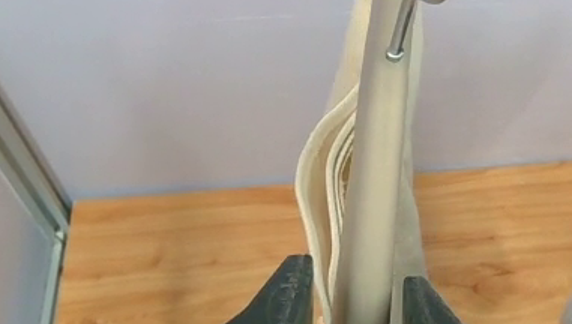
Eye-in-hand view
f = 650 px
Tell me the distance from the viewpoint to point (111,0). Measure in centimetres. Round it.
I'd say 55 centimetres.

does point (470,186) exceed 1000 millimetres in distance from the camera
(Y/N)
N

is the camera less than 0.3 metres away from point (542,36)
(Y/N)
N

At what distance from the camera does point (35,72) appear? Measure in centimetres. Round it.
61 centimetres.

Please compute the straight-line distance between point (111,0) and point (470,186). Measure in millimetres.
About 420 millimetres.

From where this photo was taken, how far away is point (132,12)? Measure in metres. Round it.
Around 0.57 metres.

